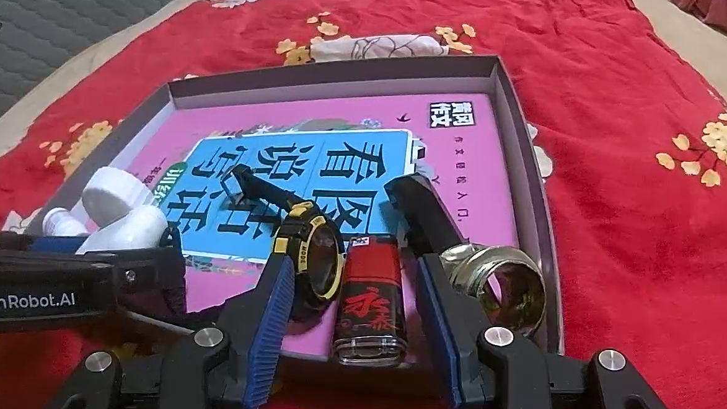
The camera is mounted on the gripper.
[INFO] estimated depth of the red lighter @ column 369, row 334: 0.111 m
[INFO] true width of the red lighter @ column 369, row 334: 0.022 m
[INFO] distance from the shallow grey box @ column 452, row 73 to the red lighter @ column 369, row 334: 0.219 m
